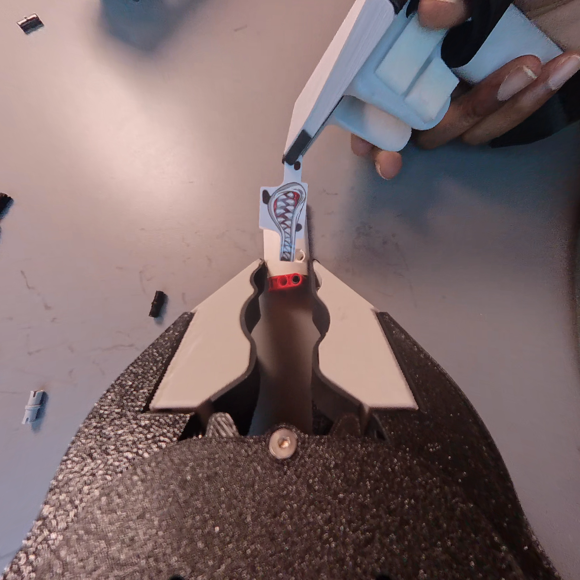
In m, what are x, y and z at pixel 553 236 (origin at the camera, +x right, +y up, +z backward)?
(0.175, 0.035, -0.162)

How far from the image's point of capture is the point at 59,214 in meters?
0.159

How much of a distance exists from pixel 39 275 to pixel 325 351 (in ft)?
0.601

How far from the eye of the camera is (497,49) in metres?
0.117

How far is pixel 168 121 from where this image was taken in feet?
0.580

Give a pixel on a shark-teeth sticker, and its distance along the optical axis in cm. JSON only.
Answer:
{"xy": [284, 216], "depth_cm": 12.9}

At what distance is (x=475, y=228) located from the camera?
0.162m

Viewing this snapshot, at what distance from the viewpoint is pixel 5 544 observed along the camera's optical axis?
12.0 centimetres

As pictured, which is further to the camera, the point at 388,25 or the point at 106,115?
the point at 106,115

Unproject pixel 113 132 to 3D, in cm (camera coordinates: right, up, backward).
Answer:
(-12.6, 11.2, -17.4)

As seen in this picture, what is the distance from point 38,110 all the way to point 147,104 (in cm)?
7.7

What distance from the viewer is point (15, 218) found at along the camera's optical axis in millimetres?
158

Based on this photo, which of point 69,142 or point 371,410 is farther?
point 69,142

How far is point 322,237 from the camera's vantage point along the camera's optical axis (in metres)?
0.160

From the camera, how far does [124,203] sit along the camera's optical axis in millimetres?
162

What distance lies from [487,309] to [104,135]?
282 millimetres

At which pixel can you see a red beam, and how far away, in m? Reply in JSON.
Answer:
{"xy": [285, 281], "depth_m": 0.141}

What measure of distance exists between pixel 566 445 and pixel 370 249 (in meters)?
0.152

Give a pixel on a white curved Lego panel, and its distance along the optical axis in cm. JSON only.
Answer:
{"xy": [270, 248], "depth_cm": 14.5}

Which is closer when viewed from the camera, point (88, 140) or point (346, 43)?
point (346, 43)

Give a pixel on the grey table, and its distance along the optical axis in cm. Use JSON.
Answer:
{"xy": [125, 157], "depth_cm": 17.0}
